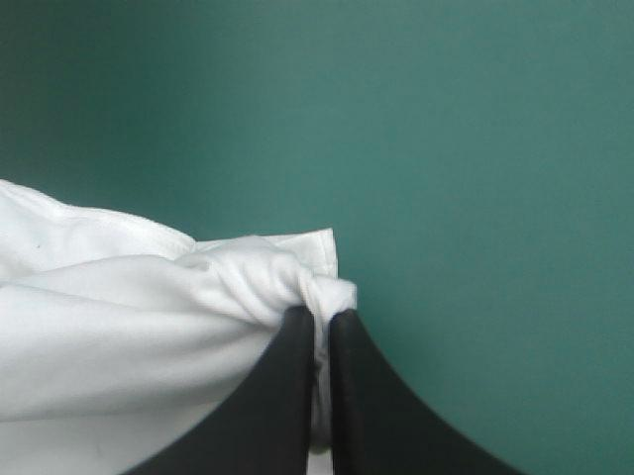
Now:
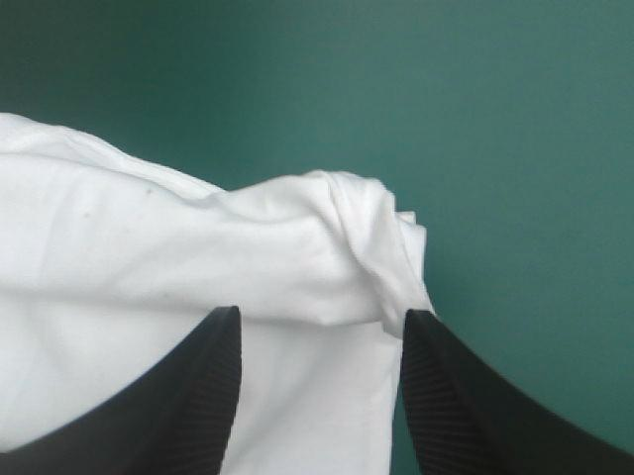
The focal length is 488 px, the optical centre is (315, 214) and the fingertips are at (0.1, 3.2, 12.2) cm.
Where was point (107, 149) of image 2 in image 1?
[45, 198]
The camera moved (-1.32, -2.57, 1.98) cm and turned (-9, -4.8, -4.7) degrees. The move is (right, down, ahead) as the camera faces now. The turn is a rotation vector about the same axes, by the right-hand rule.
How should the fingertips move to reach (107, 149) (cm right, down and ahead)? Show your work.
In image 1: (45, 198)
Lens distortion: small
Without the rotation = (45, 198) rotated by (9, 4.8, 4.7) degrees = (96, 102)
Parallax in y = 102 − 149 = -47 px
Pixels from centre = 102 − 214 = -112 px
Depth = (focal length × move down − pixels from centre × move ahead) ÷ parallax = (488 × (-2.57) − (-112) × 1.98) ÷ (-47) = (-1254.16 − (-221.76)) ÷ (-47) = -1032.4 ÷ (-47) = 22.0 cm
Right of the camera = (x − centre x) × depth ÷ focal length = (107 − 315) × 22.0 ÷ 488 = -9.4 cm
Down from the camera = (y − centre y) × depth ÷ focal length = (149 − 214) × 22.0 ÷ 488 = -2.9 cm
From the fingertips = (right, down, depth) − fingertips = (-9.4, -2.9, 22.0) − (0.1, 3.2, 12.2) = (-9.5, -6.1, 9.8) cm
If I closed now, would that point be between the fingertips? no
